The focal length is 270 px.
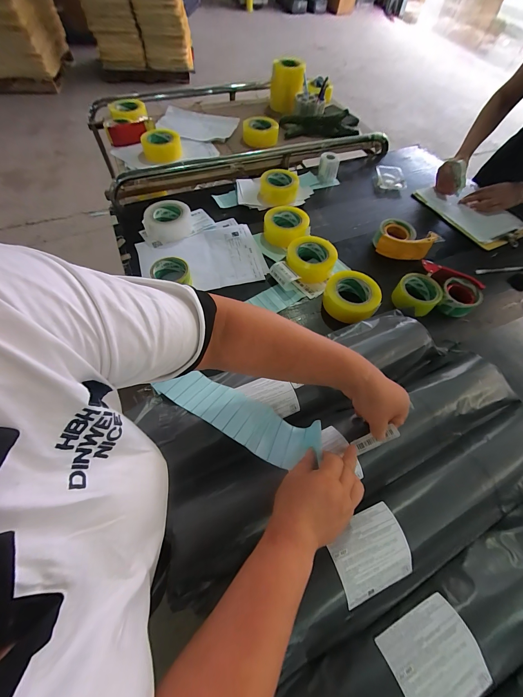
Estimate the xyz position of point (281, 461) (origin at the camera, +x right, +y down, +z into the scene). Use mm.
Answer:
(31, 174, 416)

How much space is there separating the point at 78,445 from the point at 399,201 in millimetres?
1167

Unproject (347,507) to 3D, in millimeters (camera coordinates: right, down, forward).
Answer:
(106, 195, 331)

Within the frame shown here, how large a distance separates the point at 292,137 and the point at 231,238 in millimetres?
679

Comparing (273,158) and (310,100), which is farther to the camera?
(310,100)

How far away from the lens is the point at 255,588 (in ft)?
0.91

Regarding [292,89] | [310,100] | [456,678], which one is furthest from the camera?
[292,89]

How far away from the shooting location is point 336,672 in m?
0.32

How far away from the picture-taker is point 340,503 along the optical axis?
0.33 m

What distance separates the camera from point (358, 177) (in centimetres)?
104.4

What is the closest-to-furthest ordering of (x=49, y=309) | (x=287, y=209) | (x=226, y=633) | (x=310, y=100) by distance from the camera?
(x=49, y=309) < (x=226, y=633) < (x=287, y=209) < (x=310, y=100)

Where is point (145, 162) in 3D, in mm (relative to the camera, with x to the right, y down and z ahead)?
(-388, -623, 906)

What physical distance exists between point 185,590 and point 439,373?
1.783 feet

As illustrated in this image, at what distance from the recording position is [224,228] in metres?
0.83

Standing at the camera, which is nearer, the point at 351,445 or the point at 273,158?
the point at 351,445

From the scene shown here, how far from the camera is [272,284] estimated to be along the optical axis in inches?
28.68

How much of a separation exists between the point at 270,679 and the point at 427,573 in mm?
256

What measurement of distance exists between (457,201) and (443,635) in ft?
3.79

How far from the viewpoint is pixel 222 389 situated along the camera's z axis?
1.597 feet

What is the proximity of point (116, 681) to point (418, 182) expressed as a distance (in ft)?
4.51

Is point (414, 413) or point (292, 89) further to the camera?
point (292, 89)

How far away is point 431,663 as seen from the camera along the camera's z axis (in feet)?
1.02

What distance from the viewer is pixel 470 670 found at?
1.037 ft
